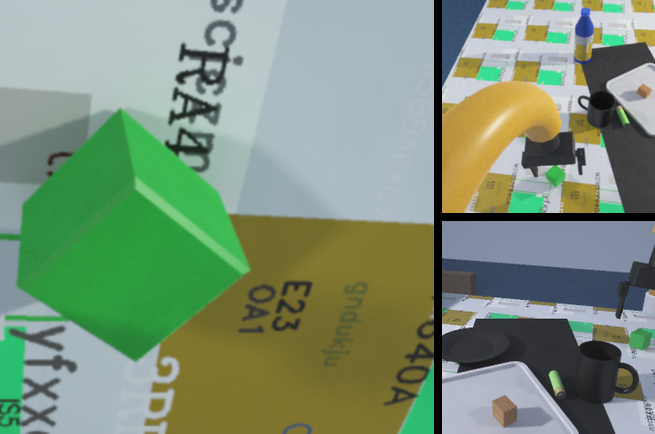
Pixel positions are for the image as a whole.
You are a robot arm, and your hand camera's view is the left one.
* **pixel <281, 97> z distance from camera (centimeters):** 17.0
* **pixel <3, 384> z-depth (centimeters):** 20.5
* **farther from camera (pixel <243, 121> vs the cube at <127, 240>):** pixel <243, 121>
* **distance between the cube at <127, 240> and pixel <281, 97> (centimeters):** 5.9
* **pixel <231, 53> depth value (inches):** 6.3
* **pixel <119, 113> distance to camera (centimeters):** 15.9
